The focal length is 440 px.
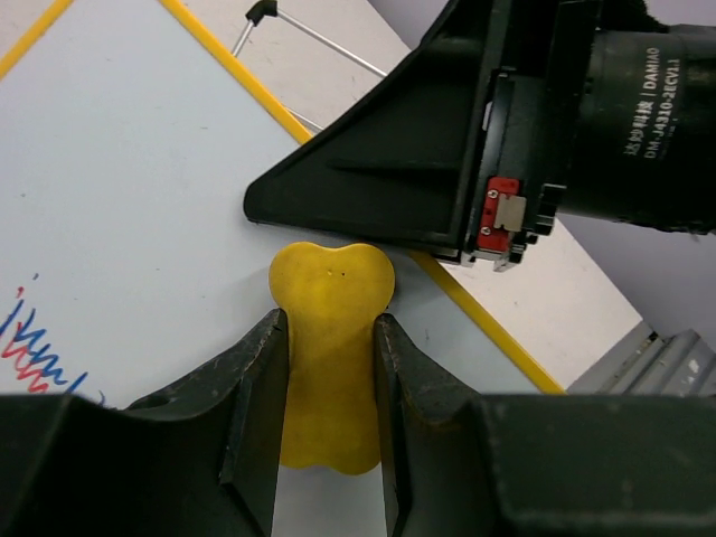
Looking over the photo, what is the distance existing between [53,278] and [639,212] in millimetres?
217

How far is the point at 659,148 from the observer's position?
115 mm

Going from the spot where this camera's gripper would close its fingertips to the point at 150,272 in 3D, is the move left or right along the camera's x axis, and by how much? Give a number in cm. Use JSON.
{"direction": "left", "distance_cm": 7.1}

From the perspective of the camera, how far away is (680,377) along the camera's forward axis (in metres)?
0.471

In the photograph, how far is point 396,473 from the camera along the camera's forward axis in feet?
0.243

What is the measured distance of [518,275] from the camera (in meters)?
0.444

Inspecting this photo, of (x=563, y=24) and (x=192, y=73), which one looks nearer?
(x=563, y=24)

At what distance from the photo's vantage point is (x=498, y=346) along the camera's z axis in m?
0.144

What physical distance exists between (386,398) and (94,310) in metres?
0.138

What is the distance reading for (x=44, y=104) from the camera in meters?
0.185

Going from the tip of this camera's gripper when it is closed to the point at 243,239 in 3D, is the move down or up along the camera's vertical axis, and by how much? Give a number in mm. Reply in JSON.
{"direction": "up", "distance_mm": 29}

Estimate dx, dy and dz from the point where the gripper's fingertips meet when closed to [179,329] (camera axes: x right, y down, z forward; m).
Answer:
(-0.059, 0.005, 0.016)

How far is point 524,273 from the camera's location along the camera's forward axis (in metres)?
0.451

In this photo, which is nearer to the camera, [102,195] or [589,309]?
[102,195]

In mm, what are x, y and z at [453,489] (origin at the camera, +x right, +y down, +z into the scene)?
(11, 23, 47)

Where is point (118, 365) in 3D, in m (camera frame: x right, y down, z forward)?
(-0.091, 0.036, 0.172)

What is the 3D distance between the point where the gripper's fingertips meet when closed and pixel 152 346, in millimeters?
73

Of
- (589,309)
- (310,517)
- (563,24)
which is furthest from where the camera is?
(589,309)

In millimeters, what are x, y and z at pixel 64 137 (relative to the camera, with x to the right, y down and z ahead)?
(-119, -57, 182)

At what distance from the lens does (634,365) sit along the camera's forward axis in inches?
18.41

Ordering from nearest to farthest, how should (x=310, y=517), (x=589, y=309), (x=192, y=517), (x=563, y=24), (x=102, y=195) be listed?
(x=192, y=517) < (x=563, y=24) < (x=310, y=517) < (x=102, y=195) < (x=589, y=309)

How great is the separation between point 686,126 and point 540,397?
11.6 cm

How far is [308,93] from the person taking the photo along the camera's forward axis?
1.521 feet

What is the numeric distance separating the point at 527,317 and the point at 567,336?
1.93 inches

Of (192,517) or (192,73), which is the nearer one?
(192,517)

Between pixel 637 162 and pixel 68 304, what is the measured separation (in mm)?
207

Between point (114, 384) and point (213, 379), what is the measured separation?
110 millimetres
